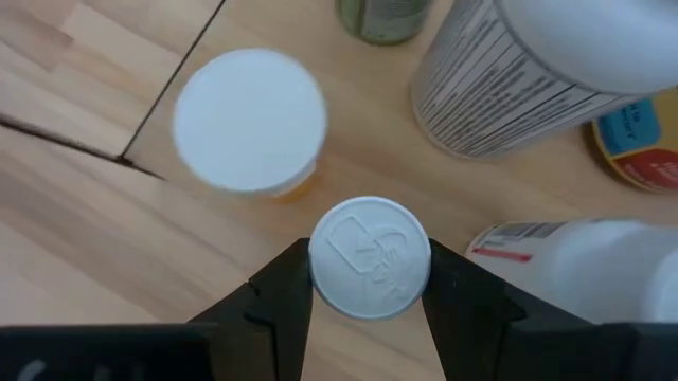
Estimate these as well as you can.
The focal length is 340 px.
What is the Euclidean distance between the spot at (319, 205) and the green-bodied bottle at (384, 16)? 9.2 cm
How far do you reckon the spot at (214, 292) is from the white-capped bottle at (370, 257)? 14.5 cm
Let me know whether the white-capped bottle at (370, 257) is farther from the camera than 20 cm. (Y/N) N
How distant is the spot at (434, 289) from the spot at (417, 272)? 0.6 cm
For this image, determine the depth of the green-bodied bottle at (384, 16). 15.3 cm
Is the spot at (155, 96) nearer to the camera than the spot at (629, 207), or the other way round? the spot at (629, 207)
